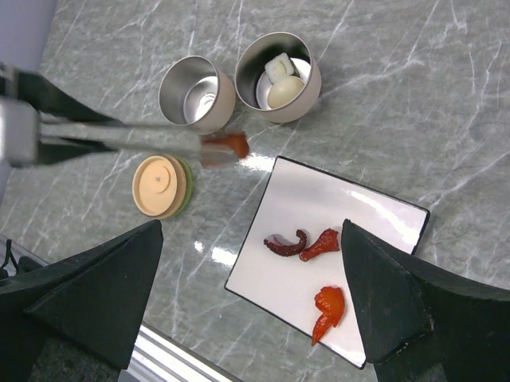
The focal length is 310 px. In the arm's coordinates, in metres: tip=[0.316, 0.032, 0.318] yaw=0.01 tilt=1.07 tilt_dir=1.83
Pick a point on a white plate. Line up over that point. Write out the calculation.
White plate: pixel (359, 216)
Spot straight below the gripper: (353, 232)
Offset right in the picture ≈ 0.011 m
Offset up in the picture ≈ 0.021 m
Picture right, in the arm's axes = (cos(yaw), sin(yaw)) = (cos(0.01), sin(0.01)) = (1.000, 0.010)
Picture up, in the arm's axes = (-sin(yaw), cos(yaw)) = (-0.010, 1.000)
Move = offset right × picture right + offset up × picture up = 0.011 × (1.000, 0.010) + 0.021 × (-0.010, 1.000) = (0.011, 0.021) m
New position = tip + move = (0.316, 0.032) + (0.011, 0.021) = (0.327, 0.053) m
Distance to move = √(0.011² + 0.021²) = 0.024 m
Lined up to begin with (within 0.02 m)? 0.024 ≥ 0.02, so no
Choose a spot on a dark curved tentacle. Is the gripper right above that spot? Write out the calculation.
Dark curved tentacle: pixel (286, 251)
Spot straight below the gripper: (353, 232)
Offset right in the picture ≈ -0.088 m
Offset up in the picture ≈ -0.026 m
Picture right, in the arm's axes = (cos(yaw), sin(yaw)) = (cos(0.01), sin(0.01)) = (1.000, 0.010)
Picture up, in the arm's axes = (-sin(yaw), cos(yaw)) = (-0.010, 1.000)
Move = offset right × picture right + offset up × picture up = -0.088 × (1.000, 0.010) + (-0.026) × (-0.010, 1.000) = (-0.088, -0.027) m
New position = tip + move = (0.316, 0.032) + (-0.088, -0.027) = (0.228, 0.005) m
Distance to move = √((-0.088)² + (-0.027)²) = 0.092 m
Lined up (within 0.02 m)? 0.092 ≥ 0.02, so no
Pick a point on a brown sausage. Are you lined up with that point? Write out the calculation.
Brown sausage: pixel (239, 145)
Spot straight below the gripper: (353, 232)
Offset right in the picture ≈ -0.081 m
Offset up in the picture ≈ 0.086 m
Picture right, in the arm's axes = (cos(yaw), sin(yaw)) = (cos(0.01), sin(0.01)) = (1.000, 0.010)
Picture up, in the arm's axes = (-sin(yaw), cos(yaw)) = (-0.010, 1.000)
Move = offset right × picture right + offset up × picture up = -0.081 × (1.000, 0.010) + 0.086 × (-0.010, 1.000) = (-0.082, 0.085) m
New position = tip + move = (0.316, 0.032) + (-0.082, 0.085) = (0.234, 0.117) m
Distance to move = √((-0.082)² + 0.085²) = 0.118 m
Lined up (within 0.02 m)? 0.118 ≥ 0.02, so no
